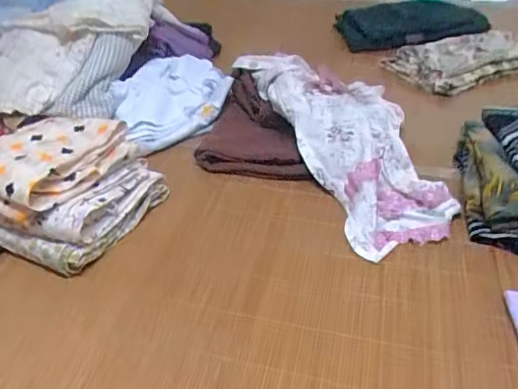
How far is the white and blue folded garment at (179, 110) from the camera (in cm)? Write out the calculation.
Endpoints: (121, 120), (229, 75)
Physical size: about 22.4 cm
Size in pixels = sqrt((229 - 121)^2 + (120 - 75)^2) = 117 px
Focal length: about 480 px
Depth = focal length * physical size / size in pixels = 480 * 22.4 / 117 = 91.9 cm
